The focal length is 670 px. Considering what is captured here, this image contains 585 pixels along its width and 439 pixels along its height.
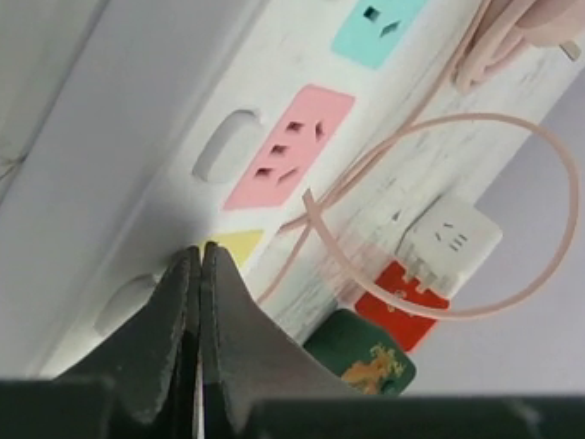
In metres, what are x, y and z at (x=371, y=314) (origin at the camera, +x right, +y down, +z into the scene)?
(0.067, 0.082, 0.605)

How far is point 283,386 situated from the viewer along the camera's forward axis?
0.078m

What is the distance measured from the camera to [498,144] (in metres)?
0.647

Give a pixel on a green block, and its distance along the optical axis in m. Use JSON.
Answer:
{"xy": [369, 357], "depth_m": 0.502}

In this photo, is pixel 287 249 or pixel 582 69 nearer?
pixel 287 249

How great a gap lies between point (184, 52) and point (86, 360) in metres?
0.055

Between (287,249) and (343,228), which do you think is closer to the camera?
(287,249)

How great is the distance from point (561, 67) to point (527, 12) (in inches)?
13.89

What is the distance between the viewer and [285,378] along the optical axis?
0.265 feet

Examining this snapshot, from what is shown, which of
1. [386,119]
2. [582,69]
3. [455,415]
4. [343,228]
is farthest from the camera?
[582,69]

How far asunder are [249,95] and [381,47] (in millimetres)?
47

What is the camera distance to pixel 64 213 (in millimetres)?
124

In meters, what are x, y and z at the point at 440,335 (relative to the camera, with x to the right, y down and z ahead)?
(0.183, 0.145, 0.889)

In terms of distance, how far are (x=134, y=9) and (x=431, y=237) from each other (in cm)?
45.9

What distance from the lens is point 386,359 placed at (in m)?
0.510

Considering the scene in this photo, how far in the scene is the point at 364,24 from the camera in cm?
14.2

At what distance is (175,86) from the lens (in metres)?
0.113

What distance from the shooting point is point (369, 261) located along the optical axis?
0.521m
